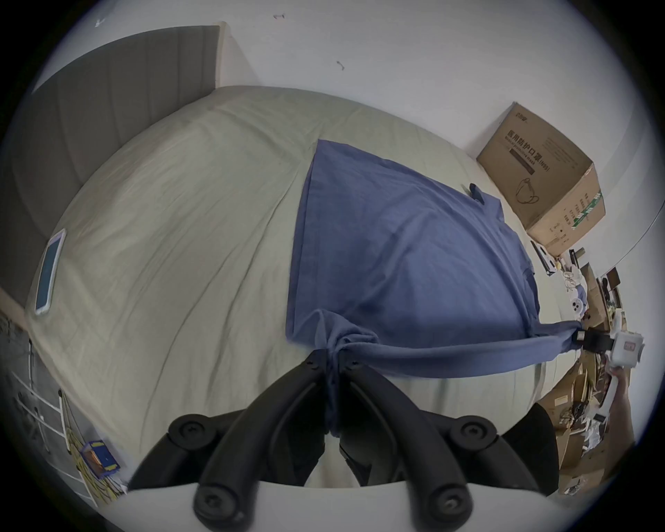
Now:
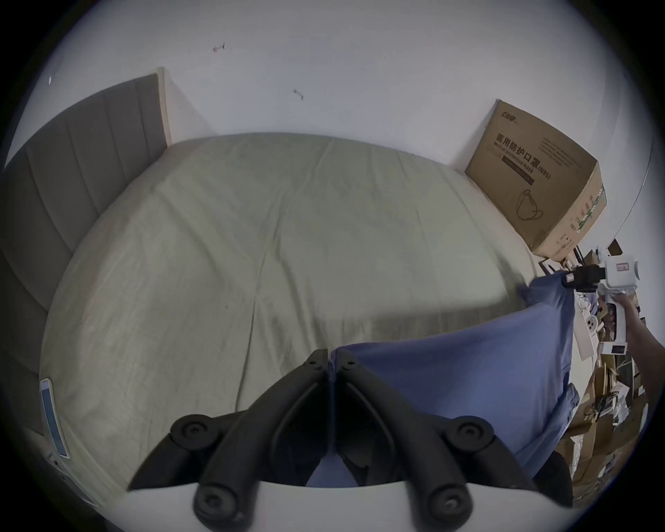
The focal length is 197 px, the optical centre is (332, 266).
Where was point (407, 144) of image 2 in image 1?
[426, 123]
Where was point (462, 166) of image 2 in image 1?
[474, 152]
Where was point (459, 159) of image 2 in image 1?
[472, 146]
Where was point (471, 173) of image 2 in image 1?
[481, 160]
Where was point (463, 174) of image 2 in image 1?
[474, 159]
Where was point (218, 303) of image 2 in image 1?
[272, 163]
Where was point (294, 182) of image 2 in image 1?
[331, 121]
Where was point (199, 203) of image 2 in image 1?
[256, 119]
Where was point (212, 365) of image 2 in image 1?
[260, 192]
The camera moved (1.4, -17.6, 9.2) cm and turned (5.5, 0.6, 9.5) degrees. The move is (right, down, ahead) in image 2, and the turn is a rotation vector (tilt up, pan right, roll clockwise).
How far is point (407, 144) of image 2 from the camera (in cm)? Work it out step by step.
Match in image 1: (426, 123)
Lens distortion: too large to triangulate
Depth ≈ 76.4 cm
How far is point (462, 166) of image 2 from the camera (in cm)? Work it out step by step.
Match in image 1: (474, 152)
Lens distortion: too large to triangulate
Depth ≈ 84.4 cm
